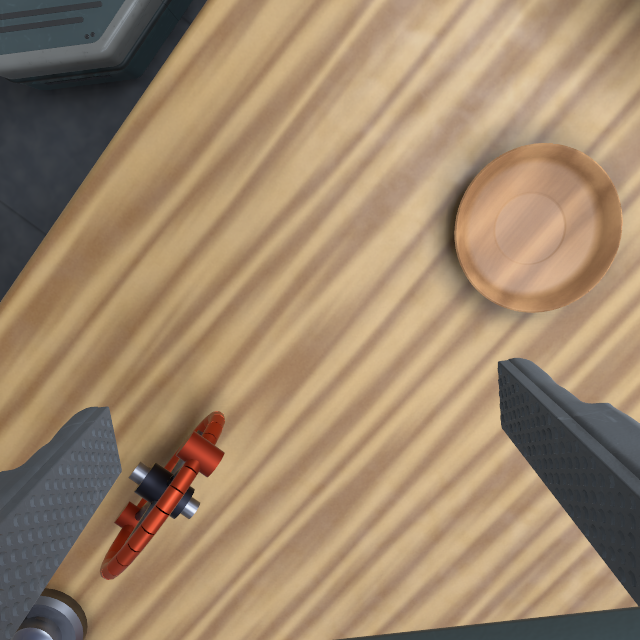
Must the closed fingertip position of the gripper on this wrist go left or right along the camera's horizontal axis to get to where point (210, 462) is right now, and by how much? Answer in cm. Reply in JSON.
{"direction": "left", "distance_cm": 9.7}

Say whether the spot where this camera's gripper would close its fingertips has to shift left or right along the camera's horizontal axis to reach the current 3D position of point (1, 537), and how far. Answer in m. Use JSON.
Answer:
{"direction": "left", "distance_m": 0.064}

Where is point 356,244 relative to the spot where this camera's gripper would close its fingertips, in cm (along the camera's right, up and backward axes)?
(4.6, 11.8, -48.9)

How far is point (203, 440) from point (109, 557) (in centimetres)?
17.2

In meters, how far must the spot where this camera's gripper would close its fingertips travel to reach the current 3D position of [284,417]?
0.539

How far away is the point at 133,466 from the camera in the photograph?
2.457 ft

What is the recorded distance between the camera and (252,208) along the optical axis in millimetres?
685

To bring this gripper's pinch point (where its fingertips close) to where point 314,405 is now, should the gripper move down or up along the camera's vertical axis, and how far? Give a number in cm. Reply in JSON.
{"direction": "down", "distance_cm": 7.0}

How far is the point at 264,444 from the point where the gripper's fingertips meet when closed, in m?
0.555

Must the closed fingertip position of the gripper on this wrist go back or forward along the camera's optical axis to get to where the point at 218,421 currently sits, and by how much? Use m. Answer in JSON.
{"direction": "forward", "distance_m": 0.411}

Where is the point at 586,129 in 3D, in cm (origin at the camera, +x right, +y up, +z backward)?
(29.1, 20.8, -67.0)

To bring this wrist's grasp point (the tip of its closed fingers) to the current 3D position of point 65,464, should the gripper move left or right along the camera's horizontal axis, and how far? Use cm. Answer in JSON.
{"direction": "left", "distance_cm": 6.5}

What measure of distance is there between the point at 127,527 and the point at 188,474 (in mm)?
176

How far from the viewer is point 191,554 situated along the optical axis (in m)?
0.774

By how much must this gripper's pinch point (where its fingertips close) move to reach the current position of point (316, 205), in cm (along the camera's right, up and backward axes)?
(0.1, 16.0, -47.9)

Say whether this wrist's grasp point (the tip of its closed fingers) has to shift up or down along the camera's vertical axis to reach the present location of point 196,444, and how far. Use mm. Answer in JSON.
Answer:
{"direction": "down", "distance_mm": 83}

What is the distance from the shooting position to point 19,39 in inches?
45.21

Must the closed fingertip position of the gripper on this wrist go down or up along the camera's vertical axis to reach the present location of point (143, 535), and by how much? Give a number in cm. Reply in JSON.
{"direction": "down", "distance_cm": 15.7}

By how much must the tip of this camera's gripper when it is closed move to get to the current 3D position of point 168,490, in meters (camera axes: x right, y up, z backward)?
(-0.131, -0.120, -0.343)

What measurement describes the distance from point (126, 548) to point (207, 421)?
0.164 m
